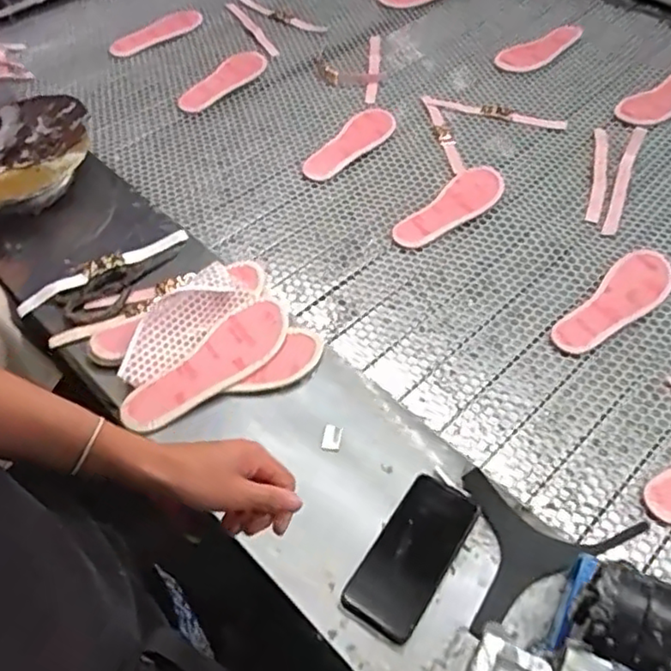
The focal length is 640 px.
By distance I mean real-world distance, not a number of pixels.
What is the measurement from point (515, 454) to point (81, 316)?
0.596m

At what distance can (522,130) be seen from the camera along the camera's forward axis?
1149 millimetres

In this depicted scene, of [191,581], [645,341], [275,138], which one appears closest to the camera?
[191,581]

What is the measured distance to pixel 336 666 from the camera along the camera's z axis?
76.0cm

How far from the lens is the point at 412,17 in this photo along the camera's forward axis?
138.1cm

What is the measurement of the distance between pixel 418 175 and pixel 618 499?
601 mm

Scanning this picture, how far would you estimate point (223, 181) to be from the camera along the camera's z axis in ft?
3.552

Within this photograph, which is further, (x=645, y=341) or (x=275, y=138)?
(x=275, y=138)

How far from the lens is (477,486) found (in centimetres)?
70.6

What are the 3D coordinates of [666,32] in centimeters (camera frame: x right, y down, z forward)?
(69.0, -63.3, 134.2)

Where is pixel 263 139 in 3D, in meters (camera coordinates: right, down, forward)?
(-0.128, -0.350, 1.146)

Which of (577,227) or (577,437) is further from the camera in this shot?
(577,227)

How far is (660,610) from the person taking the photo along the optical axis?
498 mm

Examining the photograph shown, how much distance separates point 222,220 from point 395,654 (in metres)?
0.678

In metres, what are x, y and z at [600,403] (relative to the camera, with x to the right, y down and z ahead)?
(0.336, 0.087, 0.815)

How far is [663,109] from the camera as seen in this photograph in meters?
1.191

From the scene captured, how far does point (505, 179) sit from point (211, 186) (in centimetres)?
49.1

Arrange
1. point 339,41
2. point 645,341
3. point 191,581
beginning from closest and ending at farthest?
point 191,581, point 645,341, point 339,41

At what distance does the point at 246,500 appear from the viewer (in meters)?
0.518

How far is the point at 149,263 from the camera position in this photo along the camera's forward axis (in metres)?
0.937

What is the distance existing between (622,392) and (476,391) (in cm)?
18.6

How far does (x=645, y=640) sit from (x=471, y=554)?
215 mm

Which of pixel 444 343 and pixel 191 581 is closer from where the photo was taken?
pixel 191 581
